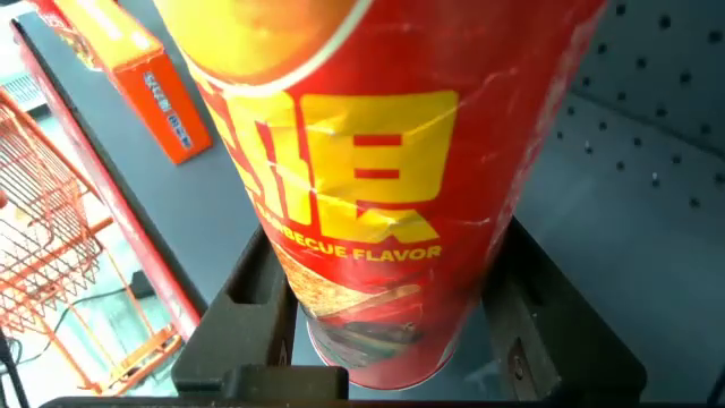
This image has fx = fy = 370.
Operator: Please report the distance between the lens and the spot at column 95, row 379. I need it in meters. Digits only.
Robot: 1.110
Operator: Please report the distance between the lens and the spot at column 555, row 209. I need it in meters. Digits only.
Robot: 0.300
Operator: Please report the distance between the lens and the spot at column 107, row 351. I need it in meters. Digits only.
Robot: 1.124
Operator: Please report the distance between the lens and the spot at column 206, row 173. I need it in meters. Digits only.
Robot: 0.349
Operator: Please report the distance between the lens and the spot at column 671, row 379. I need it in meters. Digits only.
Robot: 0.218
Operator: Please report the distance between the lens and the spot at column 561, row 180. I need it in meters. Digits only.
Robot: 0.316
